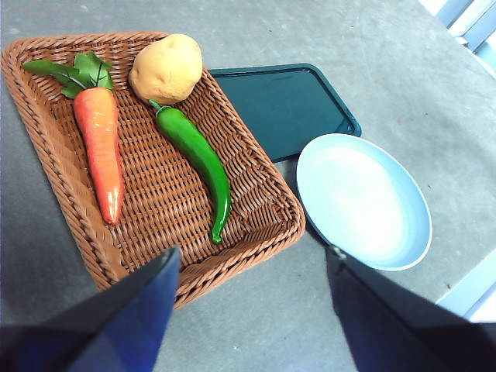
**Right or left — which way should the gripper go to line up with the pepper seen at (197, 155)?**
left

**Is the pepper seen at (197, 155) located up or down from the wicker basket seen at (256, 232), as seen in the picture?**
up

